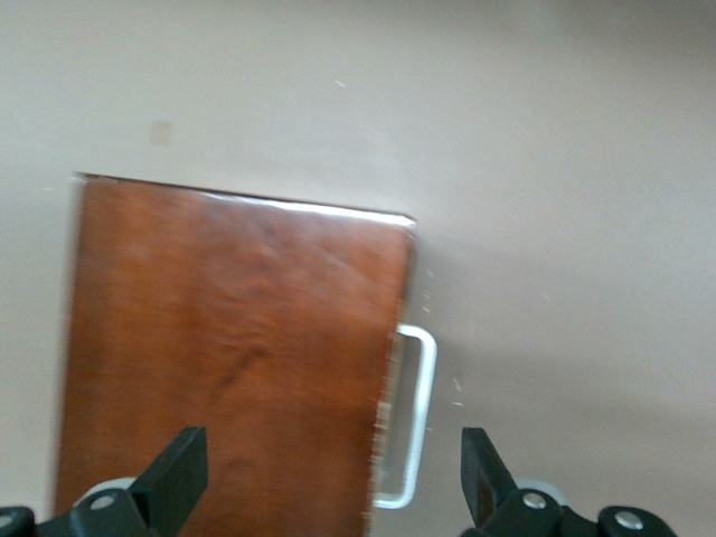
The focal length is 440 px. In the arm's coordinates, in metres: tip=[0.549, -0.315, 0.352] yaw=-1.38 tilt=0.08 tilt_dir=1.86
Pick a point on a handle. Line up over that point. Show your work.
Handle: at (416, 414)
Where the gripper would land: (365, 337)
Offset right in the image ~ 0.046 m
Offset up in the image ~ -0.147 m
Image right, in the arm's axes = (cos(yaw), sin(yaw)) = (cos(-1.38), sin(-1.38)) = (0.190, -0.982)
Image up, in the arm's axes = (-sin(yaw), cos(yaw)) = (0.982, 0.190)
Move = offset right * image right + offset up * image up = 0.046 * (0.190, -0.982) + (-0.147) * (0.982, 0.190) = (-0.136, -0.073) m
New position = tip + move = (0.549, -0.315) + (-0.136, -0.073) = (0.413, -0.388) m
Distance to move = sqrt((-0.136)**2 + (-0.073)**2) = 0.154 m
Lined up already (within 0.02 m)? 0.154 >= 0.02, so no
